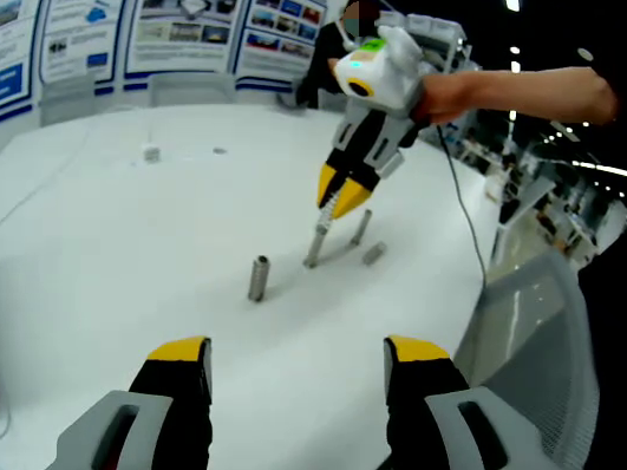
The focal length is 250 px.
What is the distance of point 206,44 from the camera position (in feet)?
5.00

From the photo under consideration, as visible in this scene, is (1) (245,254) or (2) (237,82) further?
(2) (237,82)

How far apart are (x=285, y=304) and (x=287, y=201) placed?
0.21 meters

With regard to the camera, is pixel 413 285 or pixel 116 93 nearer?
pixel 413 285

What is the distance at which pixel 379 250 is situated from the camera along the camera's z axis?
365 mm

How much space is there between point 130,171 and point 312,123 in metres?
0.83

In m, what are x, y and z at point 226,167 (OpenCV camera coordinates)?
(-0.177, -0.138, 0.476)

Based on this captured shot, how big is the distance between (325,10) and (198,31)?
4.867 feet

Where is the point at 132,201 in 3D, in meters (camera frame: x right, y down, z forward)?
(-0.279, -0.050, 0.313)

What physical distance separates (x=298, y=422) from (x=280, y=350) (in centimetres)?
7.3

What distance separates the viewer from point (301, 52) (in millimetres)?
2194

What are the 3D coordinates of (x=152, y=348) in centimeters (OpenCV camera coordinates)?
(-14.0, 10.4, 17.3)

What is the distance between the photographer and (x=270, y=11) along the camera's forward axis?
5.392 ft

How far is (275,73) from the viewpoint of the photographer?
2192 mm

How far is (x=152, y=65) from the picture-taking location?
1342 millimetres

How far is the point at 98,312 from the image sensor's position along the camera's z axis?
0.17 metres

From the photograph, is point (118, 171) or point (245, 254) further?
point (118, 171)

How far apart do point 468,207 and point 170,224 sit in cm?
82.8

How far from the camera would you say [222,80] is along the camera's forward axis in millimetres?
955

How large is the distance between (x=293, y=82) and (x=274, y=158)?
2.25m

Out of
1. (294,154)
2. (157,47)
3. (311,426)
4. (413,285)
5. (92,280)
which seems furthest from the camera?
(157,47)

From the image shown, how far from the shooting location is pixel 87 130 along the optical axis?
483 millimetres

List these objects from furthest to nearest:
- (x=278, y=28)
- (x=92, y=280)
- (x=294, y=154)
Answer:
1. (x=278, y=28)
2. (x=294, y=154)
3. (x=92, y=280)
